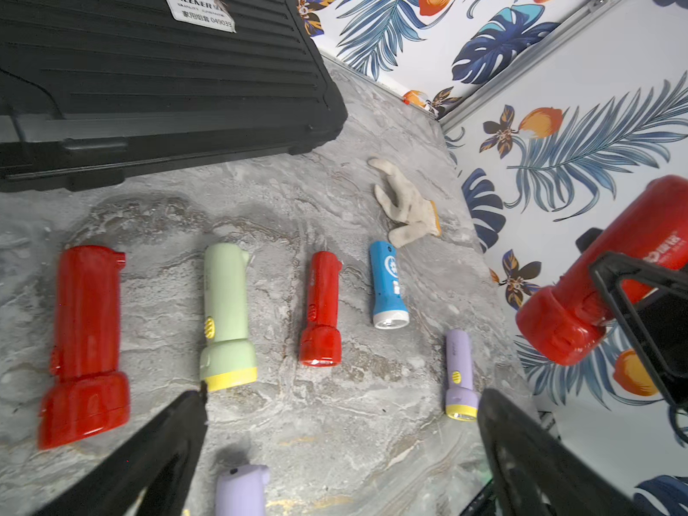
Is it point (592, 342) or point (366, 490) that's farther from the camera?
point (366, 490)

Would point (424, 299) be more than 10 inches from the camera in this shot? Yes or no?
yes

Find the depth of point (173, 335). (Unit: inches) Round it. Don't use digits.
ten inches

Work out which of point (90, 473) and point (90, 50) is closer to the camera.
point (90, 473)

